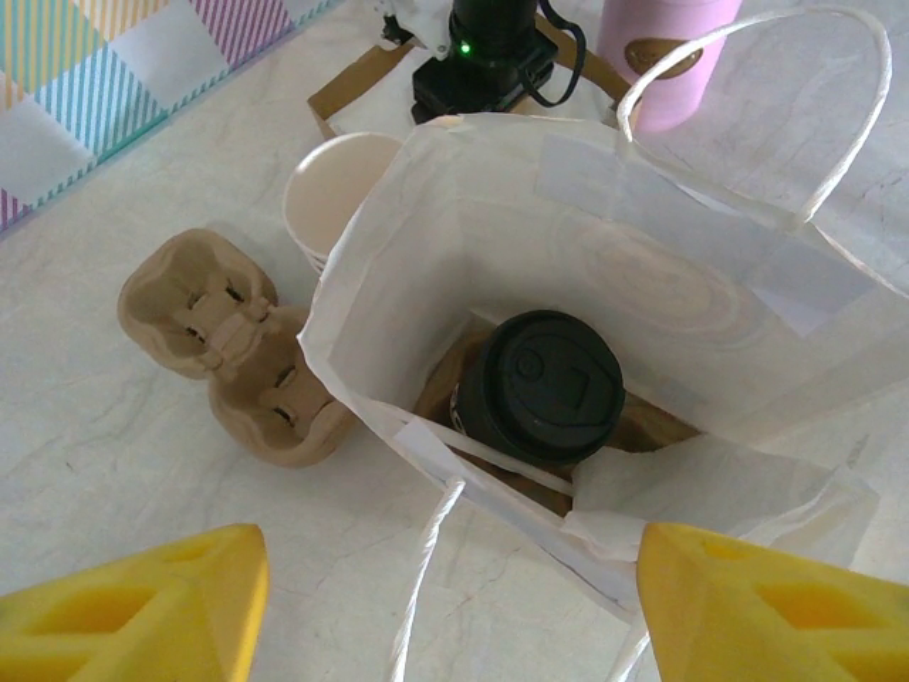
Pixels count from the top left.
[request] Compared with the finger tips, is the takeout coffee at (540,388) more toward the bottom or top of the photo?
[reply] Top
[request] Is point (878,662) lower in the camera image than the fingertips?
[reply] Yes
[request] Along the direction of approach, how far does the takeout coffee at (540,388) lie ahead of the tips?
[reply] 0.191 meters
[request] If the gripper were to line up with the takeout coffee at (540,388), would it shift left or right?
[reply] Right
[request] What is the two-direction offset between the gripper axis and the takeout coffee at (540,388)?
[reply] Right 0.050 meters / down 0.081 meters
